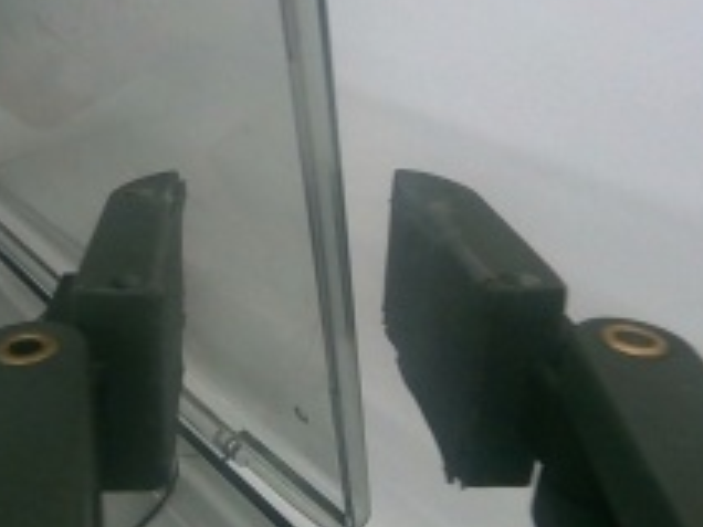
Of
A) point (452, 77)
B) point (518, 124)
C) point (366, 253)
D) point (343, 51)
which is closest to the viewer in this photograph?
point (366, 253)

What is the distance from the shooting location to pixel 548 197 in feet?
0.753

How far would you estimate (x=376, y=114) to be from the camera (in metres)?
0.273

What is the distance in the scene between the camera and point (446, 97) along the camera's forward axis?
0.271 meters

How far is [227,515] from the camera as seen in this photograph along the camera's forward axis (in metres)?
0.175

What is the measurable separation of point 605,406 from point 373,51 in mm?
256

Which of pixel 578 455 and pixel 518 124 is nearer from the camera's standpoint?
pixel 578 455

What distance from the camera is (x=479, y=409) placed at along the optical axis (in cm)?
8.1

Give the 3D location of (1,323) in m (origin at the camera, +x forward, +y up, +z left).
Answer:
(0.231, -0.021, 0.119)

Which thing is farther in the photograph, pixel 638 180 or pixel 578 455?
pixel 638 180

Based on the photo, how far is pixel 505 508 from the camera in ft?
0.555

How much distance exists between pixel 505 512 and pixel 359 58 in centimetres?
19.5

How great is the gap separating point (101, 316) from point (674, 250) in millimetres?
175

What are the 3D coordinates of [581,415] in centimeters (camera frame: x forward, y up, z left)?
(7.1, -1.4, -2.1)

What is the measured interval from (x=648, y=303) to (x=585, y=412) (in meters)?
0.139

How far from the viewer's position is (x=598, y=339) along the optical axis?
0.250ft

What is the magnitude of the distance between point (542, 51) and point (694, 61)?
49 millimetres

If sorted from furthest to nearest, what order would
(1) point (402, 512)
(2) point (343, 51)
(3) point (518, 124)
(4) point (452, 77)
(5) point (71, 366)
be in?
(2) point (343, 51) > (4) point (452, 77) > (3) point (518, 124) > (1) point (402, 512) > (5) point (71, 366)

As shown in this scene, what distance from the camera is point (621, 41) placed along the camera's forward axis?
0.274 m

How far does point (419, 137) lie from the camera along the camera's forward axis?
0.849 ft

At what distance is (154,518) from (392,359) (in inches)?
2.93

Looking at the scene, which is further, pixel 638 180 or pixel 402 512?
pixel 638 180

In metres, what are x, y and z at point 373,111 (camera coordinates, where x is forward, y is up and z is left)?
(0.275, 0.058, -0.007)
